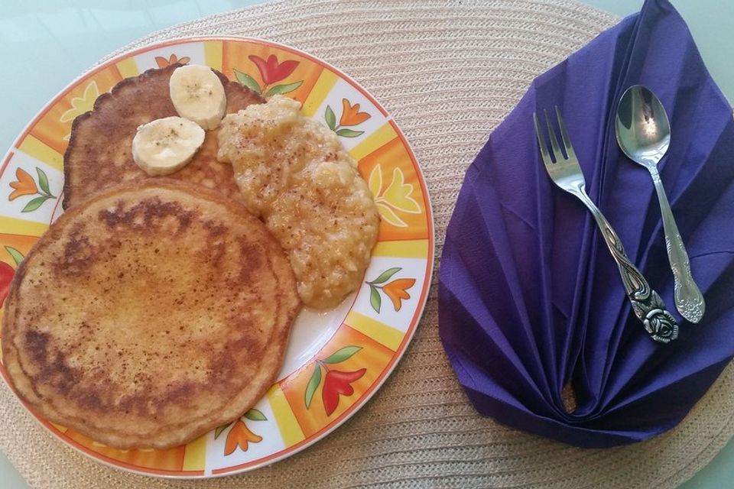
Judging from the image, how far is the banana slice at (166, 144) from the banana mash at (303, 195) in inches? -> approximately 3.3 inches
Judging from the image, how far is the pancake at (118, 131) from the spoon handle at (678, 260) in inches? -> approximately 12.5 inches
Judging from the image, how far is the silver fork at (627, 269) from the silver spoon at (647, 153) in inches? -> approximately 2.8 inches
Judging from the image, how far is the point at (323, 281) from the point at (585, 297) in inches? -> approximately 5.5 inches
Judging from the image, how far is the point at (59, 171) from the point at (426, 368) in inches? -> approximately 9.4 inches
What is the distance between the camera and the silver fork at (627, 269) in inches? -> approximately 17.0 inches
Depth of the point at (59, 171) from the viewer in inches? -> approximately 18.6 inches
